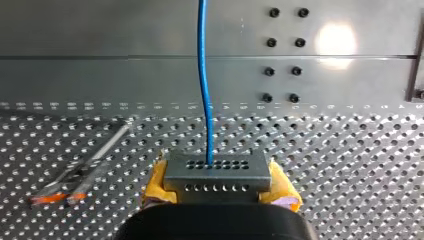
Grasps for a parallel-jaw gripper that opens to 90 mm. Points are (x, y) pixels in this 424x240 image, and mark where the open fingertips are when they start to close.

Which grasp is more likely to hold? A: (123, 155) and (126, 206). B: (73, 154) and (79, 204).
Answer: B

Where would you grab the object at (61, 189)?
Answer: [[48, 160], [95, 199]]

